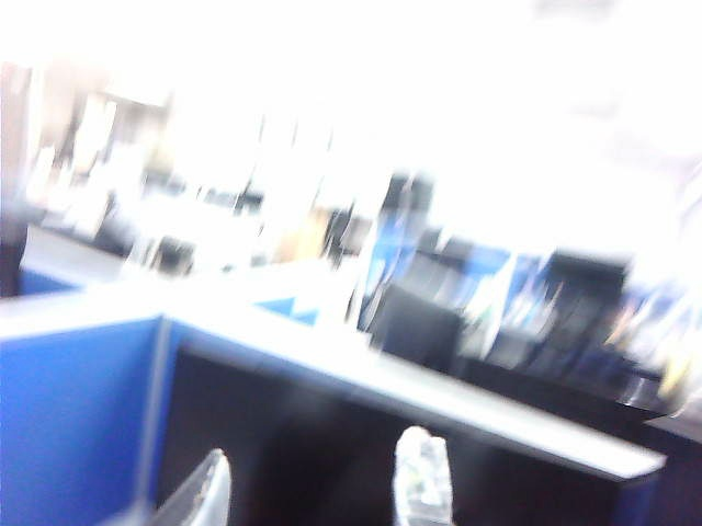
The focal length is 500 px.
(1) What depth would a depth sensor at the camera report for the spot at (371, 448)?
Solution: 2ft.
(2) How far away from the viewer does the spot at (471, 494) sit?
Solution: 2ft.
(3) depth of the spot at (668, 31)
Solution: 10ft.
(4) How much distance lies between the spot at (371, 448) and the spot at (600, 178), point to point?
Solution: 10ft.
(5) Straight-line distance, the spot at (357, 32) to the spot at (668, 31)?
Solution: 7ft.
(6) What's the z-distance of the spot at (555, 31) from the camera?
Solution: 11ft.
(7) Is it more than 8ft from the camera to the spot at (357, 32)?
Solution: Yes.
